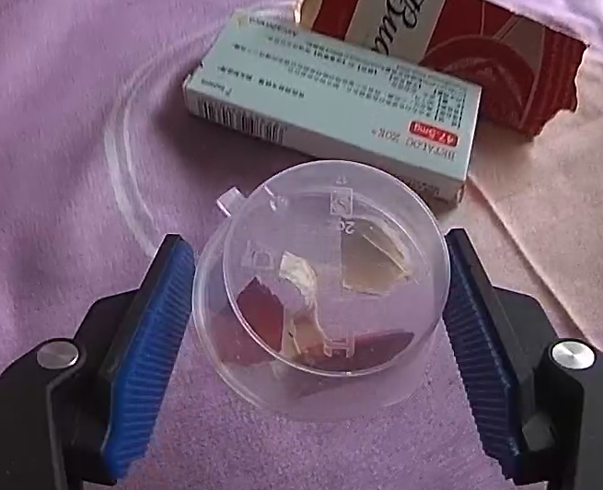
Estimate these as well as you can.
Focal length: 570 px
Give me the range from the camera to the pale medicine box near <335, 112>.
It's roughly 19.0 cm from the lens.
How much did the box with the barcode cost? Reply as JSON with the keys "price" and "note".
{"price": null, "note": "The photo doesn't show what the box cost."}
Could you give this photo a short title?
Gripper around a clear plastic container
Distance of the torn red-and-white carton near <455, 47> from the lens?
It's about 20.5 cm away.
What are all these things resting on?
Purple and peach-coloured fabric
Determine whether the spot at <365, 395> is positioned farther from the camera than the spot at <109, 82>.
No.
